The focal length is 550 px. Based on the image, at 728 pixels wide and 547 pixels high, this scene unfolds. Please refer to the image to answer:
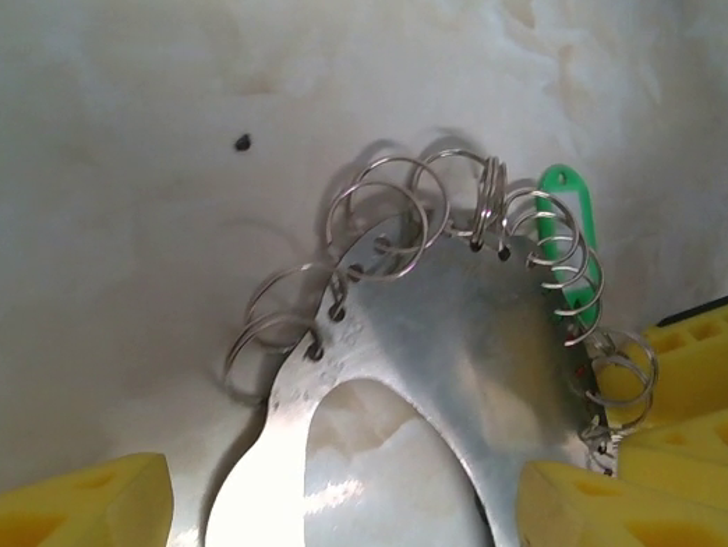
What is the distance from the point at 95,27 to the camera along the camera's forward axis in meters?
0.094

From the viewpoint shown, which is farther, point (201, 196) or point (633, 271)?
point (633, 271)

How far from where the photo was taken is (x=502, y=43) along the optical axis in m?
0.152

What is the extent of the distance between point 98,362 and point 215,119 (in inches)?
2.02

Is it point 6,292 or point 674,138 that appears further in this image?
point 674,138

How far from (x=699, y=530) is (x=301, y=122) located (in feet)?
0.324

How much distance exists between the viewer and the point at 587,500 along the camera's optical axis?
76mm

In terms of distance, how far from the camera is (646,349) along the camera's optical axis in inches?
6.80

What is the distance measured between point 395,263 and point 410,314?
1.4 cm

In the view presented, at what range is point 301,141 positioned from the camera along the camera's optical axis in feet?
0.389

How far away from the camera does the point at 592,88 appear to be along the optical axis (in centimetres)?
17.5

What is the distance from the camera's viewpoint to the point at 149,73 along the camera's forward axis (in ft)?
0.328

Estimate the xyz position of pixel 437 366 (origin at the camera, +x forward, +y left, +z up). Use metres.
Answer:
(0.144, -0.019, -0.024)

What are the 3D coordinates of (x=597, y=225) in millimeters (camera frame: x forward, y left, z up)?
(181, -76, 16)

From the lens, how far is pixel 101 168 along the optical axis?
96mm

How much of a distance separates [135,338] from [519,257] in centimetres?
10.4

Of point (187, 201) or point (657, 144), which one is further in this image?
point (657, 144)
